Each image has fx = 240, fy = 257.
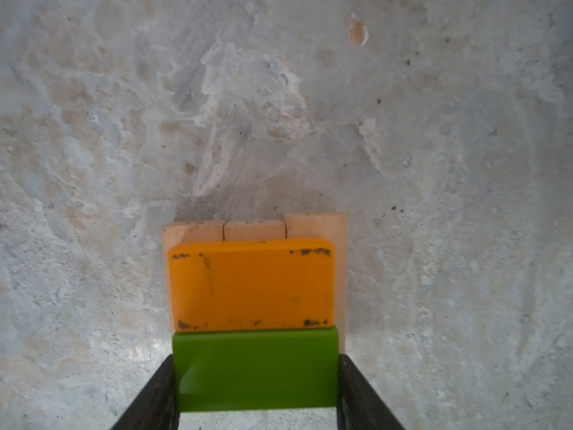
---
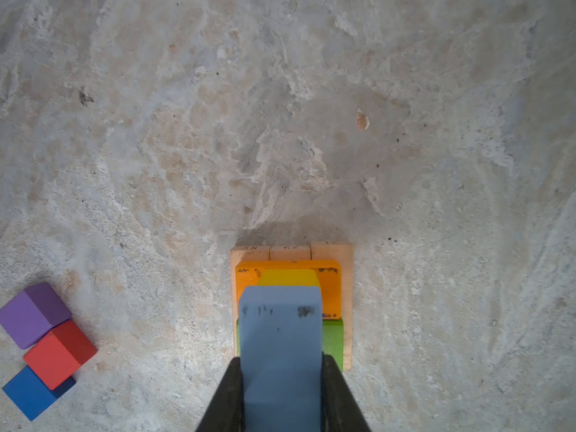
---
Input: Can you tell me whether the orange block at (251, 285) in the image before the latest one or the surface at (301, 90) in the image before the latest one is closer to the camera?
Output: Closer: the orange block at (251, 285) in the image before the latest one
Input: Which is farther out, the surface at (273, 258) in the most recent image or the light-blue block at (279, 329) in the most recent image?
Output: The surface at (273, 258) in the most recent image sits farther back.
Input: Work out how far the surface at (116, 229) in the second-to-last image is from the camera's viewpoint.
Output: The depth is 10.1 cm.
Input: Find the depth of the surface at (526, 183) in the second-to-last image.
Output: It's about 12.4 cm away.
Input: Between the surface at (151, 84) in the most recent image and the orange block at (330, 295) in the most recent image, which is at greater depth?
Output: That would be the surface at (151, 84) in the most recent image.
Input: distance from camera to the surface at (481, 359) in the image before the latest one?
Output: I'd estimate 13.0 cm.
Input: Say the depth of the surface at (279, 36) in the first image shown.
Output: 10.4 cm or so.
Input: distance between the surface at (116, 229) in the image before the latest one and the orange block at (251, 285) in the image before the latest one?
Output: ~7.0 cm
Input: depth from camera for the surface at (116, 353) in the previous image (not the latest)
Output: 10.5 cm, roughly.
